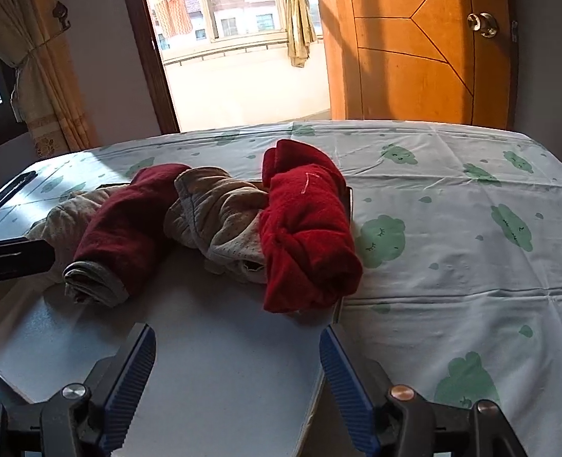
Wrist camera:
Prompt: Roughly how far is the surface at [268, 454] from the surface at [167, 178] in the actual scene, in inches?
Response: 9.4 inches

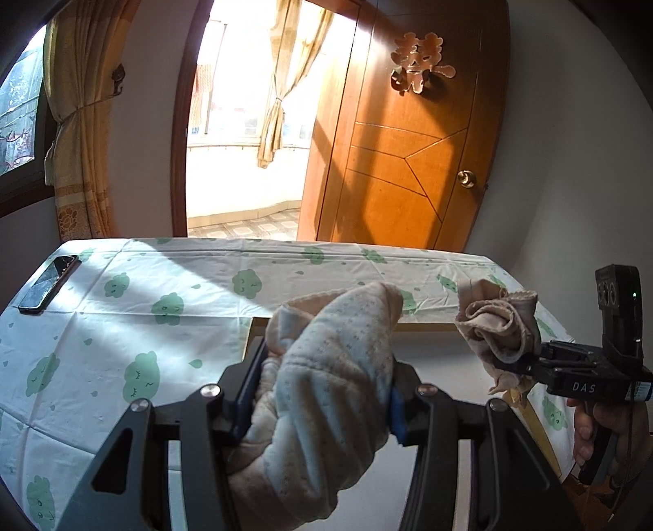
Prompt: Roughly how far is the surface at [225, 419] from the surface at [477, 335] in the actual scene, in inches?
Response: 8.9 inches

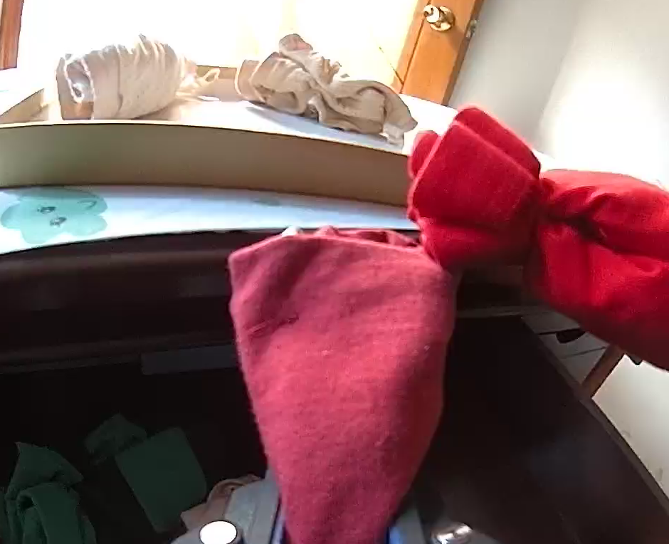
Prompt: Roughly how far is the surface at [396, 133] from the surface at [201, 172] in the actual scene, in inches?
Response: 8.6 inches

